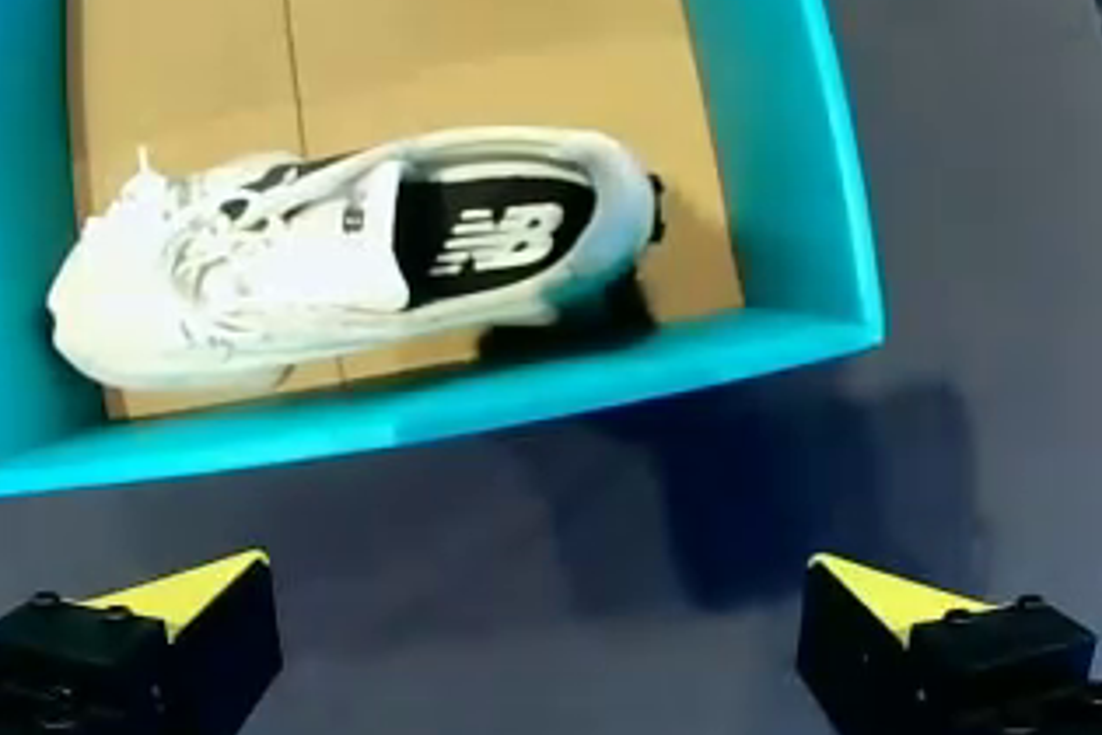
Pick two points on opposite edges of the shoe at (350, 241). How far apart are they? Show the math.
True size ≈ 7.2 cm
Edges: (343, 158), (361, 349)
Apparent size = √((361 - 343)² + (349 - 158)²) = 192 px
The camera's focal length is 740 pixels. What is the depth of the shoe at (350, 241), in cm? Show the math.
Distance from the camera = focal length × true size / apparent size = 740 × 7.2 / 192 = 27.8 cm
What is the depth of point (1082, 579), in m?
0.393
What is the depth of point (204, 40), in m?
0.356
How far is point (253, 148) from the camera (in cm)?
36.0
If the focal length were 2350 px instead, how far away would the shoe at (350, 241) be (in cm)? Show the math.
Distance from the camera = focal length × true size / apparent size = 2350 × 7.2 / 192 = 88.1 cm
